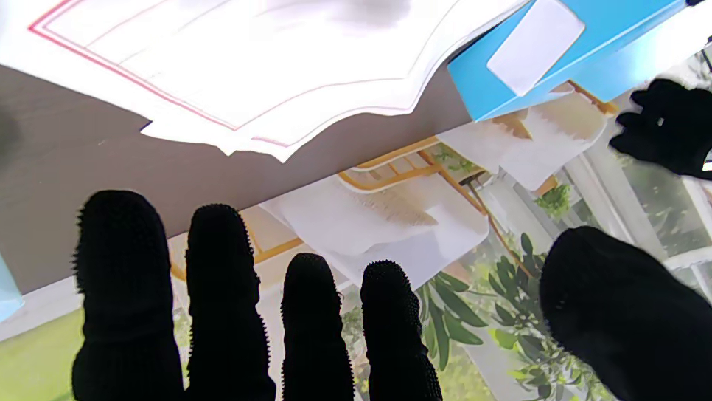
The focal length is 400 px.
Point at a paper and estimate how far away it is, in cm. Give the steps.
Position in the image: (550, 28)
Edge pixels: (516, 27), (555, 62)
Size in the image = sqrt((555 - 516)^2 + (62 - 27)^2) = 52 px
Physical size: about 4.1 cm
Depth = focal length * physical size / size in the image = 400 * 4.1 / 52 = 31.5 cm
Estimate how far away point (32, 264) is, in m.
0.333
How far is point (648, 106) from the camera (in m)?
0.356
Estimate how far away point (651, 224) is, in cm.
92.9
